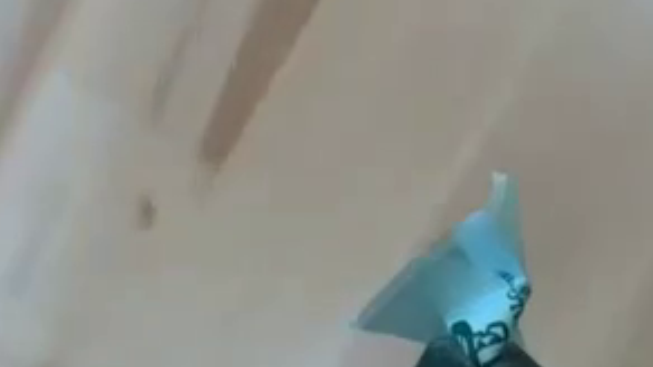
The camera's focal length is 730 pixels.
- distance from camera to the spot at pixel (379, 99): 0.15 metres.
- depth to the spot at pixel (137, 168): 0.16 metres.
- camera range to the spot at pixel (481, 267): 0.15 metres.
